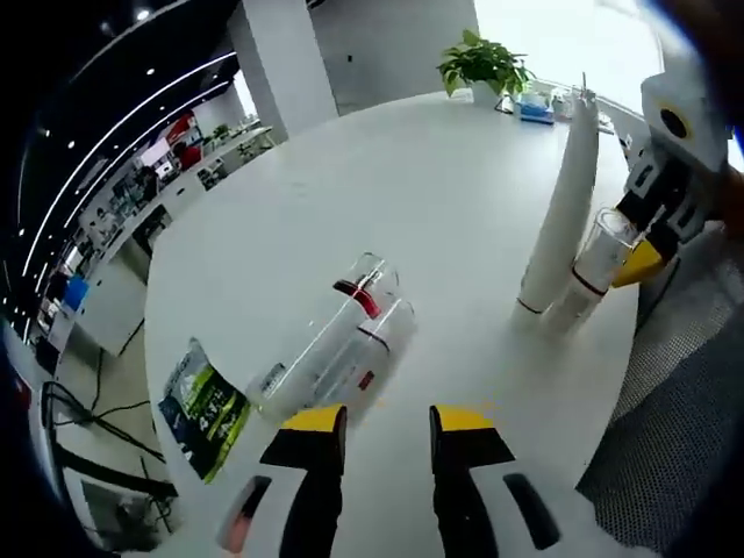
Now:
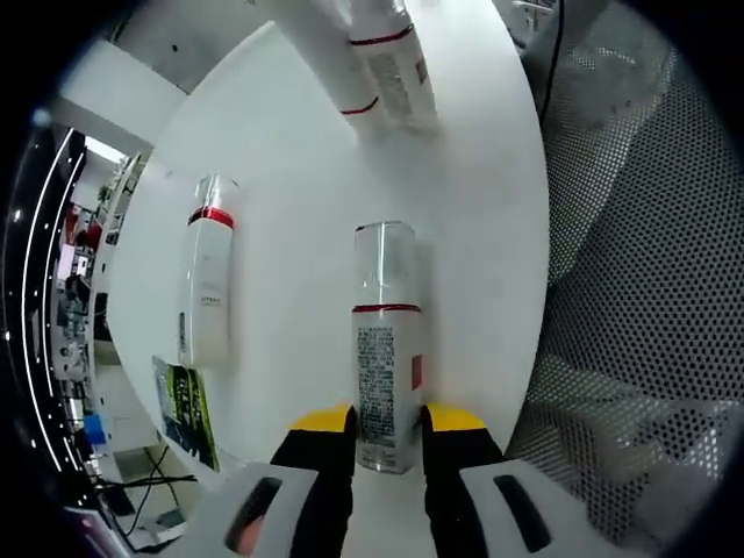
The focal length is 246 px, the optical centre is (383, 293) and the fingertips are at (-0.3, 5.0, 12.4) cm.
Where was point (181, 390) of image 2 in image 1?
[214, 398]
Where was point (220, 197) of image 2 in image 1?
[376, 283]
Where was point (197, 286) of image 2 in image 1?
[313, 356]
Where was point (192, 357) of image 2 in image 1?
[265, 404]
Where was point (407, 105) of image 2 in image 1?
[566, 329]
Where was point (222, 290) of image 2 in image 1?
[330, 369]
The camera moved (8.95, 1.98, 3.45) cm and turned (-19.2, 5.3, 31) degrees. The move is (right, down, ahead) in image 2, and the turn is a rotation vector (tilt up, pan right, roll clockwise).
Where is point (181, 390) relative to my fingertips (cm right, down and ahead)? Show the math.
Match in image 1: (214, 398)
Lens distortion: too large to triangulate
Depth ≈ 18.8 cm
Right of the camera ≈ -22.4 cm
Down from the camera ≈ 10.7 cm
From the fingertips = (right, down, depth) - fingertips = (-22.4, 10.7, 18.8) - (-0.3, 5.0, 12.4) = (-22.1, 5.7, 6.4) cm
Between the fingers? no
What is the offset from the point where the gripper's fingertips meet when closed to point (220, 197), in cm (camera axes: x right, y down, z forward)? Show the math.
Match in image 1: (376, 283)
Lens distortion: too large to triangulate
Depth ≈ 16.5 cm
Right of the camera ≈ -14.0 cm
Down from the camera ≈ -8.3 cm
From the fingertips = (right, down, depth) - fingertips = (-14.0, -8.3, 16.5) - (-0.3, 5.0, 12.4) = (-13.7, -13.3, 4.1) cm
Between the fingers? no
